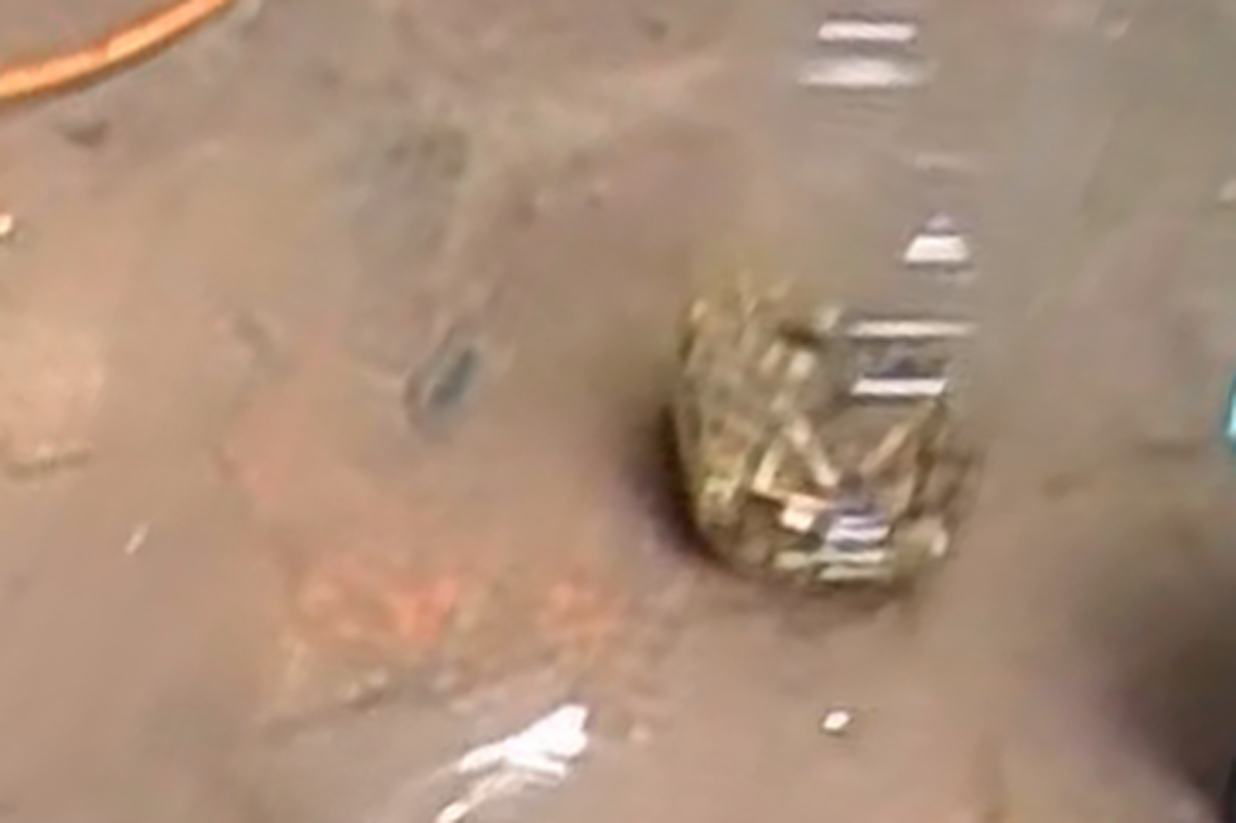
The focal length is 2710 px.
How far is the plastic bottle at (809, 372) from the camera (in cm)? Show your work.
Edge pixels: (831, 12), (827, 593)
Actual span ~ 17.3 cm
Span in the image = sqrt((831 - 827)**2 + (593 - 12)**2) = 581 px
Depth = focal length * actual span / span in the image = 2710 * 17.3 / 581 = 80.7 cm
